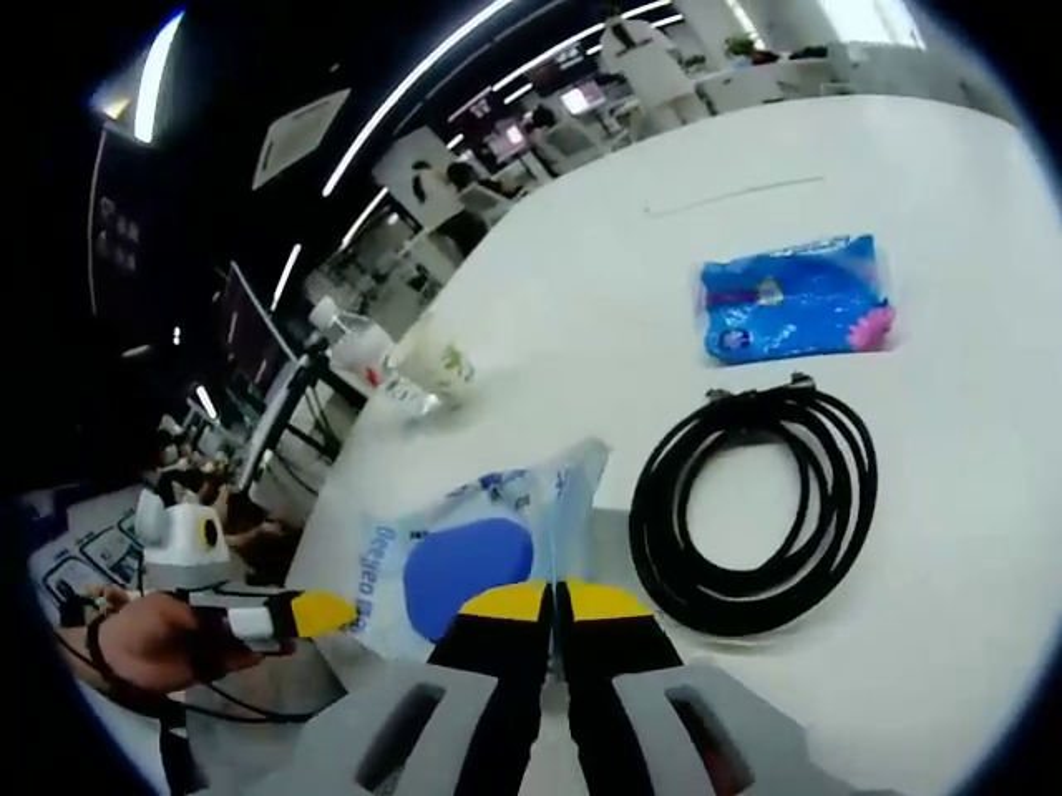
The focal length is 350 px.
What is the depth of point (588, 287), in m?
0.35
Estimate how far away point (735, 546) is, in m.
0.13
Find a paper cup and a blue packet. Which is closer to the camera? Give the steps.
Paper cup: pixel (425, 357), depth ~ 30.3 cm
Blue packet: pixel (802, 299), depth ~ 16.7 cm
Compare the depths: 16.7 < 30.3
Closer: blue packet
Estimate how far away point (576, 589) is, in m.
0.10
